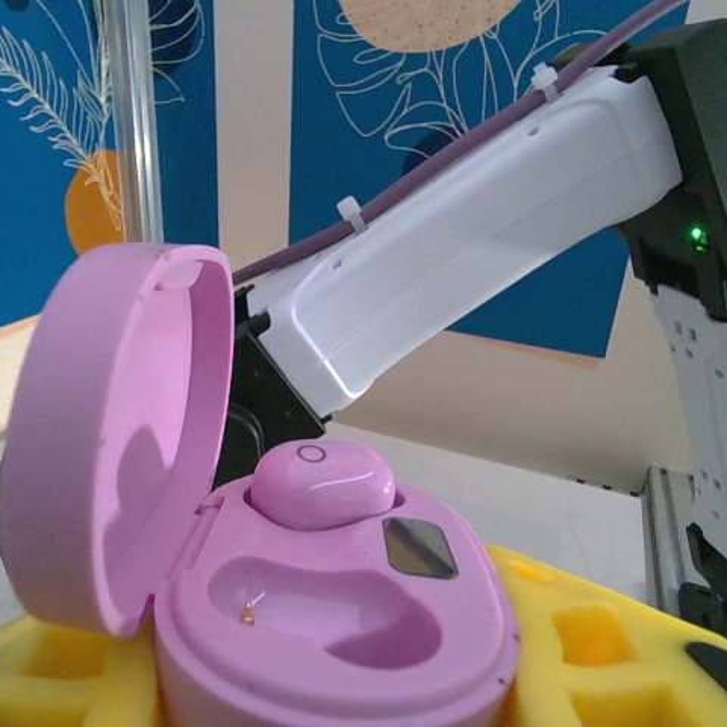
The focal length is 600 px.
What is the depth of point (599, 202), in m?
0.234
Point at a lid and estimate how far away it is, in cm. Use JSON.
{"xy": [59, 500], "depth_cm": 5.0}
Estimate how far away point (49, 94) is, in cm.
71.1
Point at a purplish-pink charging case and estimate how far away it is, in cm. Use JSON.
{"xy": [312, 591], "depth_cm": 6.9}
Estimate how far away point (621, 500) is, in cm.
65.0
